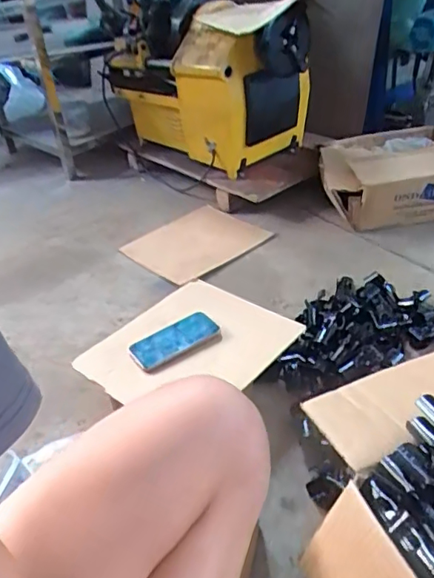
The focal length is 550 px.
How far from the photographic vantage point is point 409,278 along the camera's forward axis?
123.5 centimetres

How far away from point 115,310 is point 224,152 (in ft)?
1.836

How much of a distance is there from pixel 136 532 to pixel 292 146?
139.2cm

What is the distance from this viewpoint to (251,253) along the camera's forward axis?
1.339m

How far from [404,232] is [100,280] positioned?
73.1cm

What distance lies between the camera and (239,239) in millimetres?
1382

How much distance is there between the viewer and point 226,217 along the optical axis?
1464 millimetres

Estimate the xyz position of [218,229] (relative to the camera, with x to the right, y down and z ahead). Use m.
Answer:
(0.005, -0.157, 1.423)

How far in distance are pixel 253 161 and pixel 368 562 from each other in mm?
1099

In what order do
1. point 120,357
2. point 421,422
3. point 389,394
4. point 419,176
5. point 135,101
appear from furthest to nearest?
point 135,101
point 419,176
point 120,357
point 389,394
point 421,422

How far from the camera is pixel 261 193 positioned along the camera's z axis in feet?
4.729

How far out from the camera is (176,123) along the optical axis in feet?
5.337

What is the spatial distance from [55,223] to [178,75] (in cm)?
55.7

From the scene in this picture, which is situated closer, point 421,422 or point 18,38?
point 421,422

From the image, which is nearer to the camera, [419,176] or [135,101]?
[419,176]

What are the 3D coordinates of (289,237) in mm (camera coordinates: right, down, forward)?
(185, -133, 1399)

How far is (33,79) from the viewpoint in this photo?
2435 millimetres

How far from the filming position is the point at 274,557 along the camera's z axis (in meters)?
0.712

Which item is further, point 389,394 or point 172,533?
point 389,394

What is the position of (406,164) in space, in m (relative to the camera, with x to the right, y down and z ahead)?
(0.458, -0.300, 1.312)

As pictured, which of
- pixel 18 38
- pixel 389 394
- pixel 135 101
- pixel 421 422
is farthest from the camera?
pixel 18 38

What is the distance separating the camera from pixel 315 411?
74.2 cm

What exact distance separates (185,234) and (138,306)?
29.1cm
